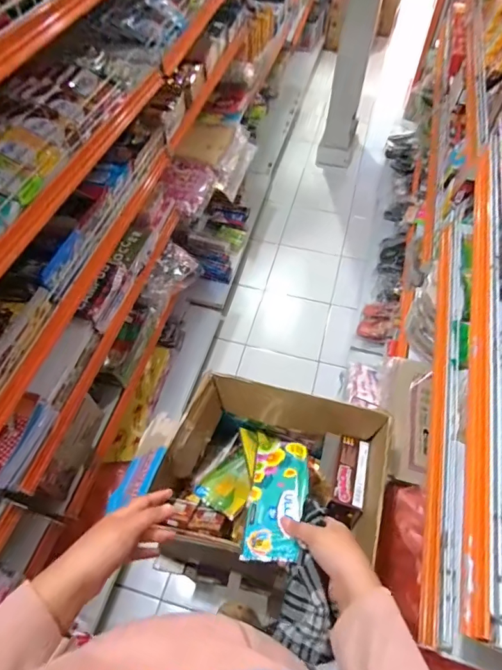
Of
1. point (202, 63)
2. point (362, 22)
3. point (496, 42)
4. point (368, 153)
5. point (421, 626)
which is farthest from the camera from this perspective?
point (368, 153)

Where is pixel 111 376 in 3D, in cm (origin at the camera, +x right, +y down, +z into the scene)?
(-38.5, 11.4, 115.1)

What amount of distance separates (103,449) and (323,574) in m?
0.834

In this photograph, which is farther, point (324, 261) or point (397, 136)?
point (397, 136)

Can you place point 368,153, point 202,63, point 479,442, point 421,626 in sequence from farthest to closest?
point 368,153 → point 202,63 → point 421,626 → point 479,442

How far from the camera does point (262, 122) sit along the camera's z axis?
227.5cm

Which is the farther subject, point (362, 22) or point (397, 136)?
point (397, 136)

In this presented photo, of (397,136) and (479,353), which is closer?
(479,353)

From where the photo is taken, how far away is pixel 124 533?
1.411 ft

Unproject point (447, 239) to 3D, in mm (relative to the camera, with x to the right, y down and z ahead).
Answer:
(480, -234, 1019)

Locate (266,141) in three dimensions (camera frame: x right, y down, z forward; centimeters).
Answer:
(8.1, -103.9, 223.3)

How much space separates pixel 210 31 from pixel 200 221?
729mm

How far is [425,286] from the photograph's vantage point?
3.402 feet

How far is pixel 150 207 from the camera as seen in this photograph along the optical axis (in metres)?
1.164

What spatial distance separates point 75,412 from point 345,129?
1939 millimetres

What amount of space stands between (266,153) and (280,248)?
0.599 metres

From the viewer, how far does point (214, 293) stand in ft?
5.370

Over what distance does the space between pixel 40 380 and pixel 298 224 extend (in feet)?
4.821

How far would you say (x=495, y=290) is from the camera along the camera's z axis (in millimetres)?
621

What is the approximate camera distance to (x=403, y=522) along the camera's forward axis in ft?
2.486

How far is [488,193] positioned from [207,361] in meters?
1.082

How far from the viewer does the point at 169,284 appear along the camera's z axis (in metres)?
1.346

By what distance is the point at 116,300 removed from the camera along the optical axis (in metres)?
1.032
